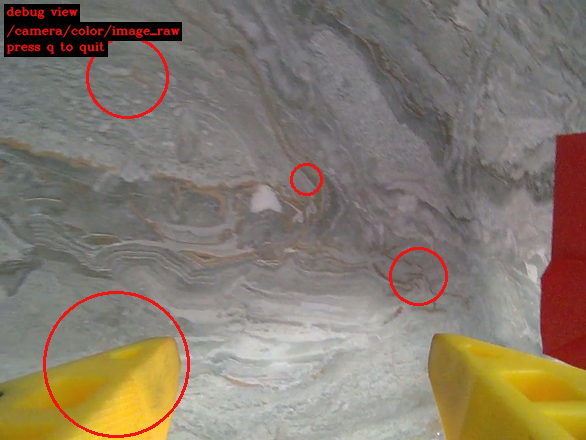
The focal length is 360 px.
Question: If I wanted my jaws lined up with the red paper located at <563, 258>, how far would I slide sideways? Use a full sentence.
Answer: The lateral shift required before the jaws line up with the red paper located at <563, 258> is 217 millimeters to the right.

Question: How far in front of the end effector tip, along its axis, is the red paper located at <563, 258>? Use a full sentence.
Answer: Projected onto the approach axis, the distance from the fingertips to the red paper located at <563, 258> comes to 186 millimeters.

